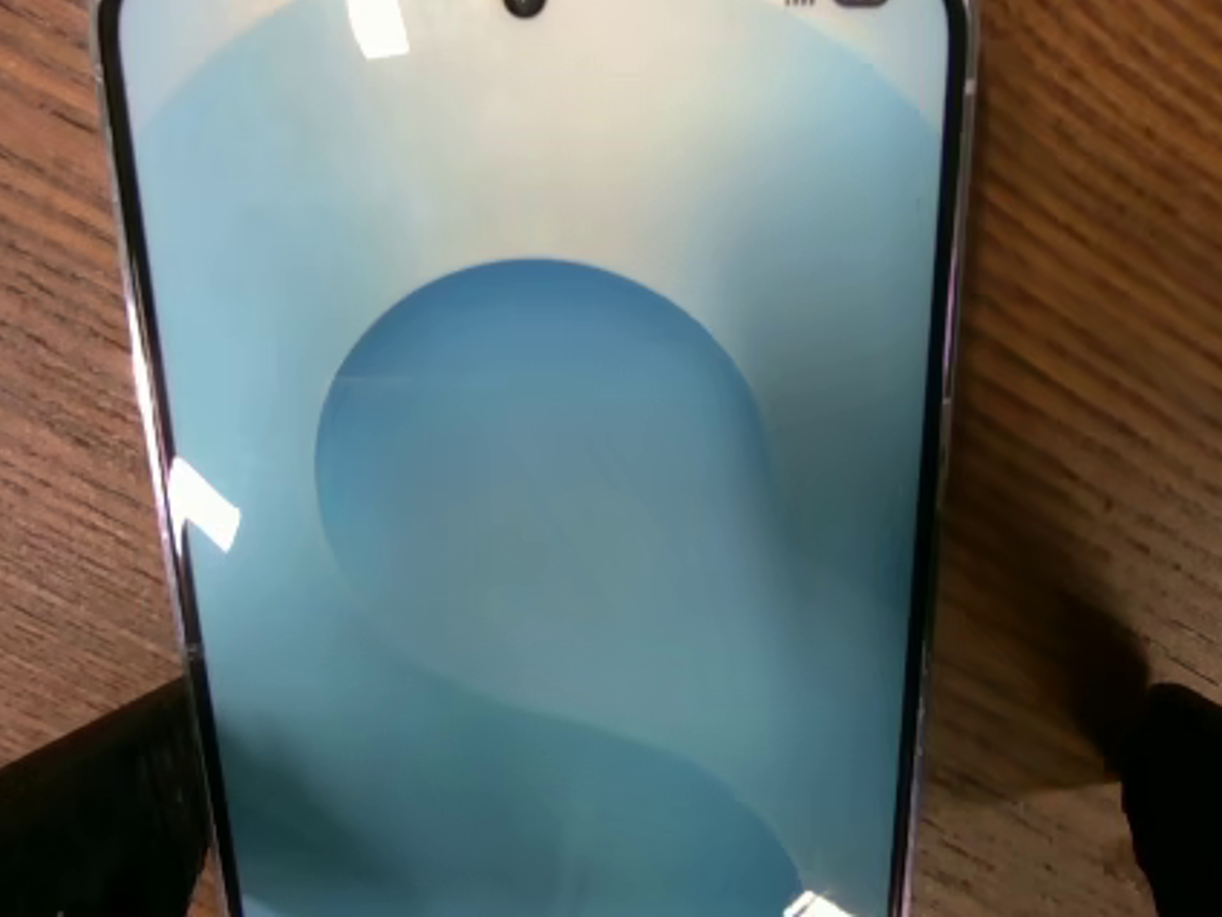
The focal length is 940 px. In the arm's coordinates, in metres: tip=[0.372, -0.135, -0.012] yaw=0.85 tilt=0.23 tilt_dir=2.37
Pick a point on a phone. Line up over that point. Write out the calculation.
Phone: at (537, 162)
Spot straight below the gripper: (681, 730)
Gap right in the picture ≈ -0.012 m
Gap up in the picture ≈ 0.056 m
Picture right, in the arm's axes = (cos(yaw), sin(yaw)) = (cos(0.85), sin(0.85)) = (0.660, 0.751)
Picture up, in the arm's axes = (-sin(yaw), cos(yaw)) = (-0.751, 0.660)
Move = gap right * picture right + gap up * picture up = -0.012 * (0.660, 0.751) + 0.056 * (-0.751, 0.660) = (-0.050, 0.028) m
Goal = tip + move = (0.372, -0.135) + (-0.050, 0.028) = (0.322, -0.107) m
Length of the move = sqrt((-0.050)^2 + 0.028^2) = 0.057 m
Lined up before moving (within 0.02 m)? 0.057 >= 0.02, so no
